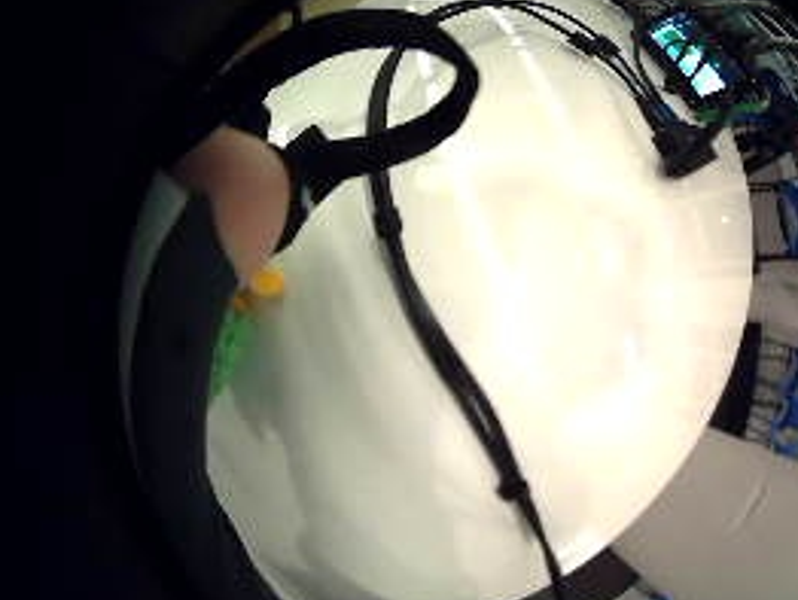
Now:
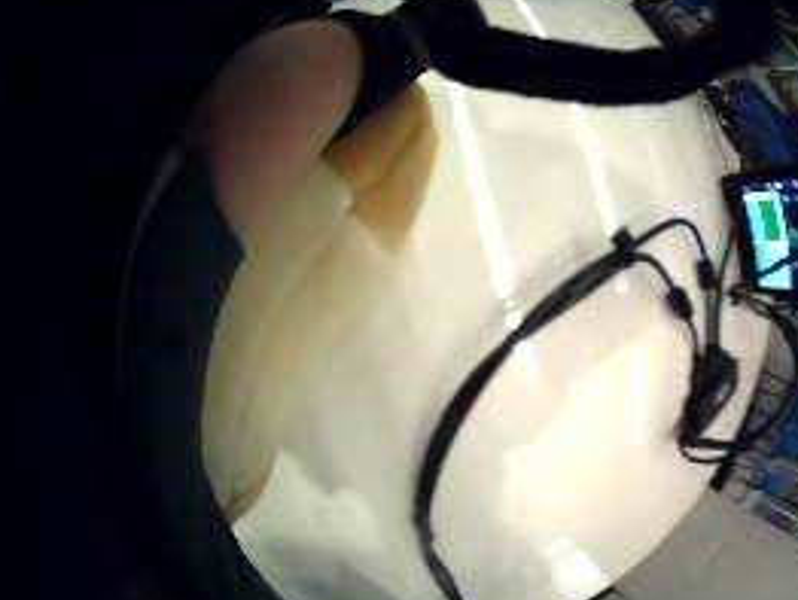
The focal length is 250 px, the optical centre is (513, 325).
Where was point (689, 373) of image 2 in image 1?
[635, 113]
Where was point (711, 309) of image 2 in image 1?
[642, 86]
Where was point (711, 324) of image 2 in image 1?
[647, 94]
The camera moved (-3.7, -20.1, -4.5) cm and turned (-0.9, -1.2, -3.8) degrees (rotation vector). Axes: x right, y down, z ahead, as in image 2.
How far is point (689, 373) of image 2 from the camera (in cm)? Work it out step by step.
In image 1: (635, 113)
Lens distortion: too large to triangulate
Depth by eye: about 17.2 cm
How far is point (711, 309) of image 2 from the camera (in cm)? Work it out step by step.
In image 1: (642, 86)
Lens distortion: too large to triangulate
Depth by eye: about 17.5 cm
